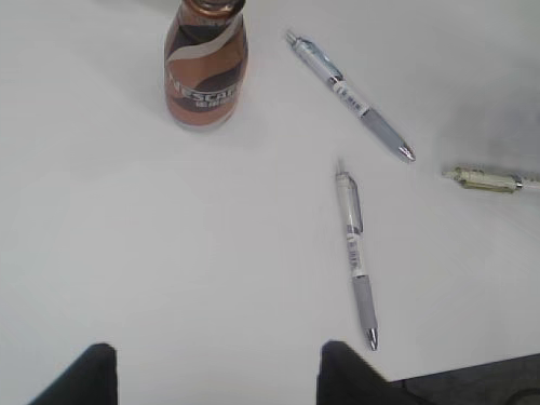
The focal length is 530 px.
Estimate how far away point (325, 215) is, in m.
0.42
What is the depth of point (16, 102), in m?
0.42
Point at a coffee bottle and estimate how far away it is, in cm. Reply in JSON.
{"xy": [206, 37], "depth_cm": 31.6}
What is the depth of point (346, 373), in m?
0.10
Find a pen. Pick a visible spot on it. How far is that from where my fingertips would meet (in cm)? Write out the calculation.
Where the fingertips would meet: pixel (219, 380), depth ≈ 12.0 cm
Pen: pixel (306, 48), depth ≈ 44.3 cm
Forward = object depth − fingertip depth = 44.3 − 12.0 = 32.3 cm
Right of the fingertips ≈ 7.8 cm
Down from the fingertips ≈ -19.2 cm
Distance = √(forward² + right² + down²) = √(32.3² + 7.8² + (-19.2)²) = 38.4 cm
